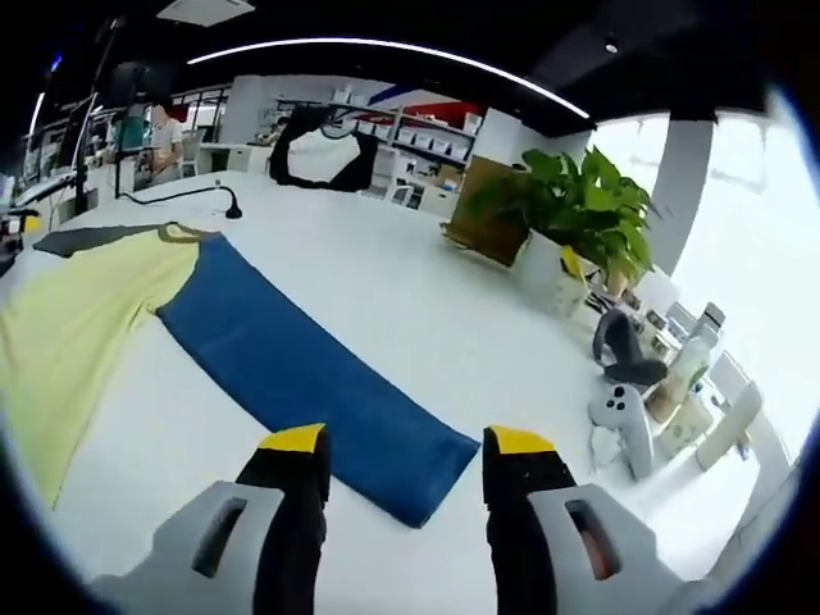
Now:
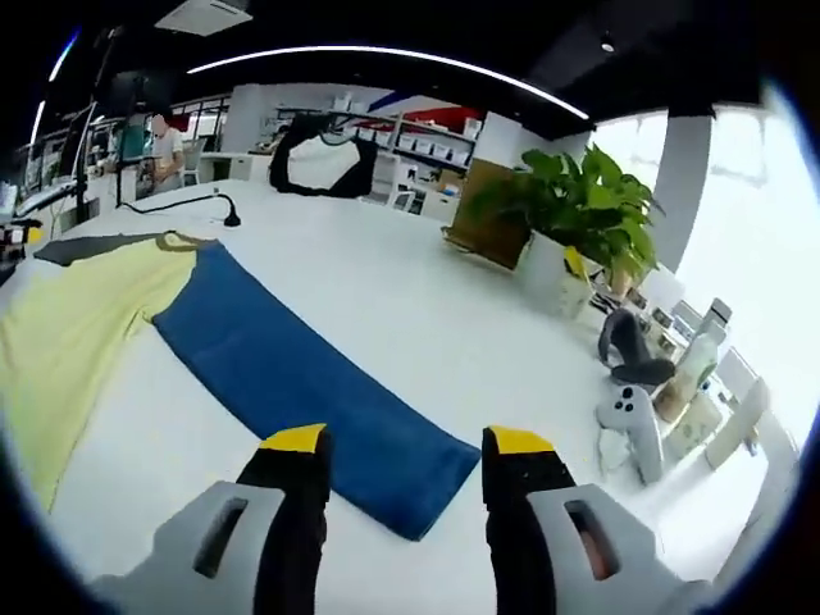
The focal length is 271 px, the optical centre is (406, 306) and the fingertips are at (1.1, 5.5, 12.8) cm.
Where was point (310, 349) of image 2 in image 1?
[314, 342]
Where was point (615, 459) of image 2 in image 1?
[607, 455]
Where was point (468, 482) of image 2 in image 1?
[466, 472]
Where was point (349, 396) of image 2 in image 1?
[351, 389]
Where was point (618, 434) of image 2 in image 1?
[609, 432]
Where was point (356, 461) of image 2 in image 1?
[360, 453]
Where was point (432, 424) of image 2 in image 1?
[433, 417]
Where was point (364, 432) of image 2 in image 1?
[367, 424]
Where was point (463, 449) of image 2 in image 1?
[461, 441]
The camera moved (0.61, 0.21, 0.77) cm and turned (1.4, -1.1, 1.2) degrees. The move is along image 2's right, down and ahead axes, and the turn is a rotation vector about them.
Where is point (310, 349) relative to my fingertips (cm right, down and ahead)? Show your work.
Same point in image 1: (314, 342)
Lens distortion: small
Corrected for the turn = (314, 342) rotated by (-1.4, 1.1, -1.2) degrees = (320, 350)
Disparity in x = 320 − 310 = 10 px
Pixels from centre = 320 − 406 = -86 px
Depth = (focal length × move right − pixels from centre × move ahead) / disparity = (271 × 0.61 − (-86) × 0.77) / 10 = (165.31 − (-66.22)) / 10 = 231.53 / 10 = 23.2 cm
Right of the camera ≈ -8.7 cm
Down from the camera ≈ 3.8 cm
Offset = (right, down, depth) − fingertips = (-8.7, 3.8, 23.2) − (1.1, 5.5, 12.8) = (-9.8, -1.7, 10.4) cm
Between the fingers? no
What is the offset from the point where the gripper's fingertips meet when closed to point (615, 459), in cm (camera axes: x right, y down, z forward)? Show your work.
Same point in image 1: (607, 455)
Lens distortion: too large to triangulate
Estimated depth ≈ 16.9 cm
Right of the camera ≈ 20.0 cm
Down from the camera ≈ 14.7 cm
Offset = (right, down, depth) − fingertips = (20.0, 14.7, 16.9) − (1.1, 5.5, 12.8) = (18.9, 9.2, 4.1) cm
Between the fingers? no
